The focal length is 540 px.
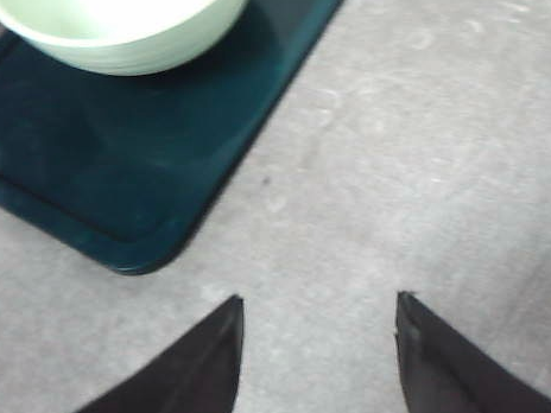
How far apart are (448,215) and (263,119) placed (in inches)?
4.19

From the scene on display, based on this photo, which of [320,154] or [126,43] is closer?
[126,43]

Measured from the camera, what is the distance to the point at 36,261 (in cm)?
26.8

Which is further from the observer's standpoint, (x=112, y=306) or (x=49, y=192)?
(x=49, y=192)

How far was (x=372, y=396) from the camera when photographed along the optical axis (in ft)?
0.74

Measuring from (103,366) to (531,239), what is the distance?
20.0cm

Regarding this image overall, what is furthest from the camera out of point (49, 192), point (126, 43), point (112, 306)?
point (49, 192)

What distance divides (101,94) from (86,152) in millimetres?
36

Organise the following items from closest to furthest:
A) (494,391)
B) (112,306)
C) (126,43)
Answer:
(494,391)
(126,43)
(112,306)

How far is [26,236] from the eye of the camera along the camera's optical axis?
27.4cm

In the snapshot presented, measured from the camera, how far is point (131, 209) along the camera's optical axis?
267 millimetres

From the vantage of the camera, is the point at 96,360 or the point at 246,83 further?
the point at 246,83

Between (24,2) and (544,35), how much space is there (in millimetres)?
265

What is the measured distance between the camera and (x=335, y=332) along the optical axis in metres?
0.24

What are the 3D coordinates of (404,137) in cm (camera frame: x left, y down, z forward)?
(-6.5, -3.5, 26.8)

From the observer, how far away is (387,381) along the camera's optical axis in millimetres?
227

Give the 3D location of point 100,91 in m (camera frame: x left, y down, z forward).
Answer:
(0.094, -0.062, 0.298)

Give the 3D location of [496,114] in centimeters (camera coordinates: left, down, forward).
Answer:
(-11.3, -4.7, 26.5)

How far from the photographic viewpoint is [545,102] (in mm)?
264

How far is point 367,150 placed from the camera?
0.27m

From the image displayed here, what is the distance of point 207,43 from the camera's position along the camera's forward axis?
0.26 metres

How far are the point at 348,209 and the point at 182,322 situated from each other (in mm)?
92
